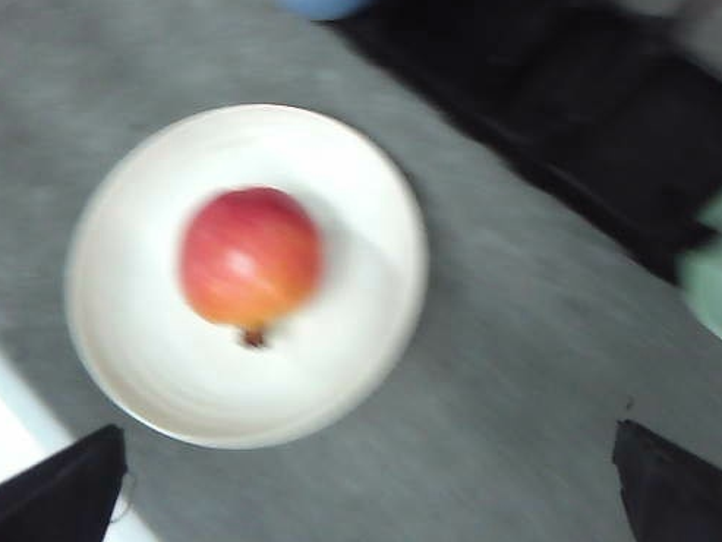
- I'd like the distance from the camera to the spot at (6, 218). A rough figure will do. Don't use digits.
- four hundred twenty-two millimetres
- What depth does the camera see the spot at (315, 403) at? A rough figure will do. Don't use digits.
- three hundred sixty-one millimetres
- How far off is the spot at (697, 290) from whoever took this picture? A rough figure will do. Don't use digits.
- three hundred twenty-six millimetres
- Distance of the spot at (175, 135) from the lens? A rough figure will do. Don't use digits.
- four hundred millimetres
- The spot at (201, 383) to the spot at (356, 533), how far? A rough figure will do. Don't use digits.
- one hundred twenty millimetres
